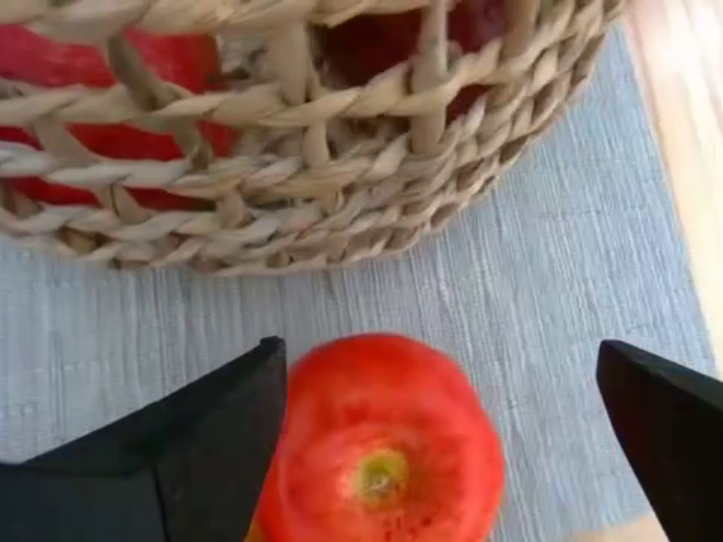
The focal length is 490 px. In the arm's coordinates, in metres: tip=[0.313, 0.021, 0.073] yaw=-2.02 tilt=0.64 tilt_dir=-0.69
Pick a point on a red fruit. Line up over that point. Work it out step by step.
Red fruit: pixel (377, 450)
Going straight down, the gripper lands at: (428, 362)
Error right in the image ≈ -0.014 m
Error up in the image ≈ -0.022 m
Image right, in the arm's axes = (cos(yaw), sin(yaw)) = (cos(-2.02), sin(-2.02)) = (-0.434, -0.901)
Image up, in the arm's axes = (-sin(yaw), cos(yaw)) = (0.901, -0.434)
Move = error right × image right + error up × image up = -0.014 × (-0.434, -0.901) + (-0.022) × (0.901, -0.434) = (-0.014, 0.022) m
Goal = tip + move = (0.313, 0.021) + (-0.014, 0.022) = (0.299, 0.043) m
Length of the move = √((-0.014)² + 0.022²) = 0.026 m
Already lined up (within 0.02 m)? 0.026 ≥ 0.02, so no
